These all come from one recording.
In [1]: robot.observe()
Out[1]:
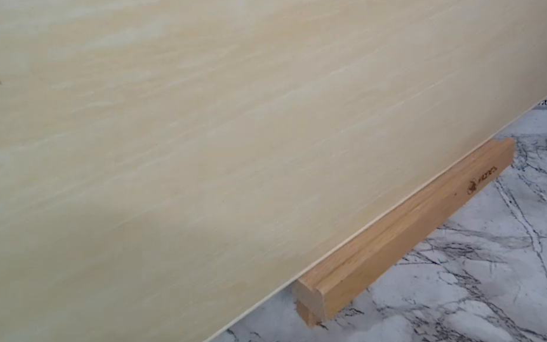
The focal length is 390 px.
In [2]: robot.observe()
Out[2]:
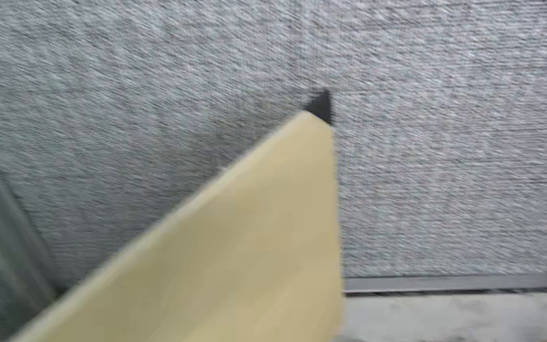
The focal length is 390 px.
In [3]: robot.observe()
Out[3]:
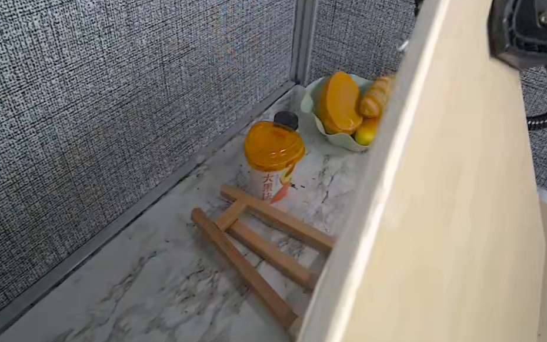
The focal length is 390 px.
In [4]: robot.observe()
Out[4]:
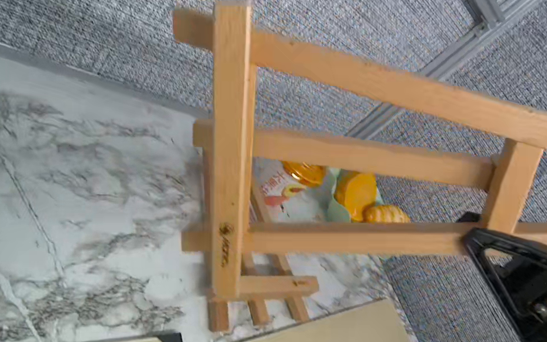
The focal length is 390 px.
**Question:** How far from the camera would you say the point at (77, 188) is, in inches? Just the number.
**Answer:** 17.6

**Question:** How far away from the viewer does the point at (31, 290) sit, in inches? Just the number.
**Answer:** 14.1

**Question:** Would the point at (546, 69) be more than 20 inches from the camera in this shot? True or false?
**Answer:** True.

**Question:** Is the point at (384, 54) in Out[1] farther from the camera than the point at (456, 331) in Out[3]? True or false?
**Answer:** True.

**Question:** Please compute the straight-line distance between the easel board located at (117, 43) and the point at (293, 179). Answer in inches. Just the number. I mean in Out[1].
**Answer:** 3.7

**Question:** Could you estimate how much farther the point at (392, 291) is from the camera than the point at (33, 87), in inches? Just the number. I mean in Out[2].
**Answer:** 6.6

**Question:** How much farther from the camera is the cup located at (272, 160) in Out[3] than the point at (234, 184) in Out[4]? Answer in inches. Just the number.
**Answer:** 14.4

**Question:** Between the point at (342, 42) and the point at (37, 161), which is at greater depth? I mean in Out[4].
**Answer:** point at (342, 42)

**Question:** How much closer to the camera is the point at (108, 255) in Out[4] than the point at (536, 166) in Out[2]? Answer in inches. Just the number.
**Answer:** 2.7

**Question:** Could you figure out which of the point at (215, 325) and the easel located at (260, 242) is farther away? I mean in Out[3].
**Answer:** easel located at (260, 242)

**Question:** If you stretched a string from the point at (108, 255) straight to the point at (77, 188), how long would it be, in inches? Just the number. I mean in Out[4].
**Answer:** 3.3

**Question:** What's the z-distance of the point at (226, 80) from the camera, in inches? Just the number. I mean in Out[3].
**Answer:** 30.5

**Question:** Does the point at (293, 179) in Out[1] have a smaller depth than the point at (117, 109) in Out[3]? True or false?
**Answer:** True.

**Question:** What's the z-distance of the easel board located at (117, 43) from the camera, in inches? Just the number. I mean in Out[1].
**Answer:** 4.6

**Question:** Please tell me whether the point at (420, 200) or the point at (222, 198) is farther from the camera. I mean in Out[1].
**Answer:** point at (420, 200)

